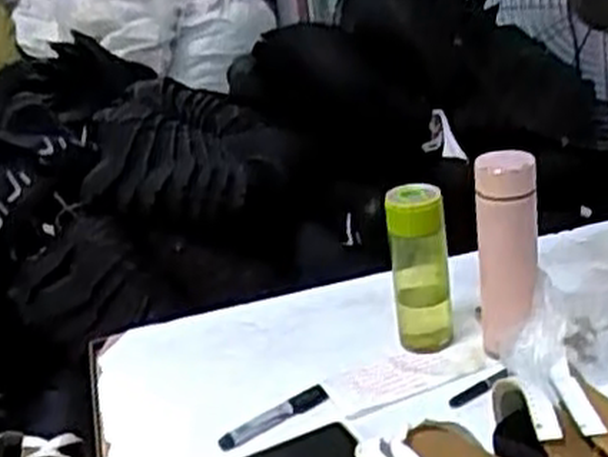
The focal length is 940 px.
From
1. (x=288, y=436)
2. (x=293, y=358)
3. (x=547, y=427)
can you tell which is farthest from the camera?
(x=293, y=358)

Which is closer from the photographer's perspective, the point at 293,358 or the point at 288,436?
the point at 288,436

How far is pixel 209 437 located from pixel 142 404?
0.13m

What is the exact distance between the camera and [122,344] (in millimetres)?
1213

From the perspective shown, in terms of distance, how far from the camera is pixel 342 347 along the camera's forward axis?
1165mm

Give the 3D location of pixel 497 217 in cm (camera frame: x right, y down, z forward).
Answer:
(21.4, -1.3, 102.9)

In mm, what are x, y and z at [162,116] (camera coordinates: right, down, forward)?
(-317, -252, 2205)

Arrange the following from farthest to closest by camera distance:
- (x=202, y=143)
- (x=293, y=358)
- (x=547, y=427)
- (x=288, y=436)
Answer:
(x=202, y=143) → (x=293, y=358) → (x=288, y=436) → (x=547, y=427)

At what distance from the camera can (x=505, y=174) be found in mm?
997

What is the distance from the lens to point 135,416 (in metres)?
1.09

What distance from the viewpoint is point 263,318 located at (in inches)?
49.43

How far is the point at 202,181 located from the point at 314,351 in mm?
969

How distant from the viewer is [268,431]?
98.2 cm

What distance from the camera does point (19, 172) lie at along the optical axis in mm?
2190

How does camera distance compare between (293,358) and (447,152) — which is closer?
(293,358)

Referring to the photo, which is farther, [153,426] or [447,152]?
[447,152]

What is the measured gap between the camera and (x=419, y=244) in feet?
3.47

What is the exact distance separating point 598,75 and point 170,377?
1226 millimetres

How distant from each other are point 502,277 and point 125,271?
1.19 metres

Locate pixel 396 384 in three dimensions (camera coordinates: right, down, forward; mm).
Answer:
(104, 175, 1048)

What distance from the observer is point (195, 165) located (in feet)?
7.02

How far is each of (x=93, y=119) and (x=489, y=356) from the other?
1446 millimetres

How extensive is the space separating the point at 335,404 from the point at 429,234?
215 mm
